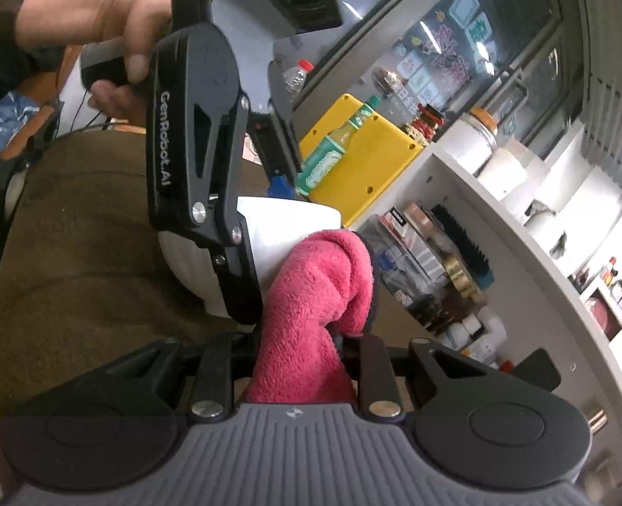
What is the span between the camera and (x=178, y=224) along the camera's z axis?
97 mm

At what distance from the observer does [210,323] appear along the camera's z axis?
0.657ft

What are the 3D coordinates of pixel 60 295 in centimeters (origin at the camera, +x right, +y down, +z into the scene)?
(-14.4, 2.5, 12.8)

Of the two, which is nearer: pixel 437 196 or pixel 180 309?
pixel 180 309

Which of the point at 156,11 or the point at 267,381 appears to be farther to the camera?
the point at 156,11

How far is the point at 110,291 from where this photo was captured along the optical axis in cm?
15.7

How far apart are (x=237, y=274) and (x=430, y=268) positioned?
14.83 inches

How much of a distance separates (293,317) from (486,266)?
1.636ft

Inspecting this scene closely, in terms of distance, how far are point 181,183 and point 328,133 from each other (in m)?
0.479

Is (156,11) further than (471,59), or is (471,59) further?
(471,59)

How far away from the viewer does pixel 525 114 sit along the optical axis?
1.522 meters

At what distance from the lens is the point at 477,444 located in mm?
41

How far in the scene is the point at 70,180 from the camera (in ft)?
0.605

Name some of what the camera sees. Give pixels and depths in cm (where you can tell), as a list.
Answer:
- bowl [185, 273]
- yellow box [363, 157]: 51.6 cm
- cloth [315, 293]: 11.1 cm

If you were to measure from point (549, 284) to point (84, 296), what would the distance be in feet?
1.712

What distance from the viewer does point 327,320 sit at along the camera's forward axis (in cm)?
10.9

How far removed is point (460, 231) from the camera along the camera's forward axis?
52.1 cm

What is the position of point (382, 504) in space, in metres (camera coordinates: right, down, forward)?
(0.011, 0.037, 0.032)
